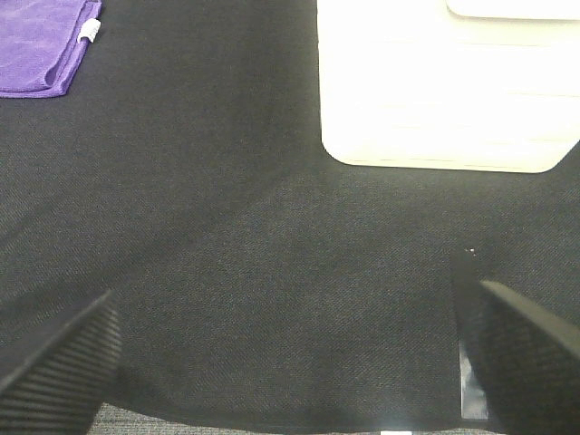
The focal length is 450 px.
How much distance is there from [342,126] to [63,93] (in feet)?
0.94

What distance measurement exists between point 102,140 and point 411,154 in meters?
0.28

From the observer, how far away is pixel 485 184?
383mm

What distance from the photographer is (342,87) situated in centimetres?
31.1

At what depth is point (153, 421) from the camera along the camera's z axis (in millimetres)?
284

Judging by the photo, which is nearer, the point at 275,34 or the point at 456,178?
the point at 456,178

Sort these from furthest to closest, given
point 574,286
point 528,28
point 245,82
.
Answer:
1. point 245,82
2. point 574,286
3. point 528,28

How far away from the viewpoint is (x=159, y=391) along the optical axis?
11.58 inches

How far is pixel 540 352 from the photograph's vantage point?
0.08 m

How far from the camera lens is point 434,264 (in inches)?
13.51

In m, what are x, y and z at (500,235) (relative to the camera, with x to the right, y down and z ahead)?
(0.164, 0.026, 0.355)

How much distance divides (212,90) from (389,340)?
0.958ft

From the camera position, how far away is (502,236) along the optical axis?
355 millimetres

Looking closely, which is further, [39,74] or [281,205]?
[39,74]

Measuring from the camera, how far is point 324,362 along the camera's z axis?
0.998 ft

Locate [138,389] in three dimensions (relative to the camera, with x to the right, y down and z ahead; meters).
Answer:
(-0.098, 0.121, 0.295)

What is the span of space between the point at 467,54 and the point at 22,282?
1.120ft

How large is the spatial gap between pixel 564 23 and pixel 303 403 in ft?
0.87

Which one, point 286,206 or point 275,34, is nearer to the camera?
point 286,206

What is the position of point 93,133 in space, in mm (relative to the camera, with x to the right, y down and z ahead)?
(-182, -63, 423)

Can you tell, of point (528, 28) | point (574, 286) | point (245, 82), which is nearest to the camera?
point (528, 28)

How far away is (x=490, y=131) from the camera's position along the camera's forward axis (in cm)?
33.2

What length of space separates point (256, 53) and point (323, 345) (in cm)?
32.1
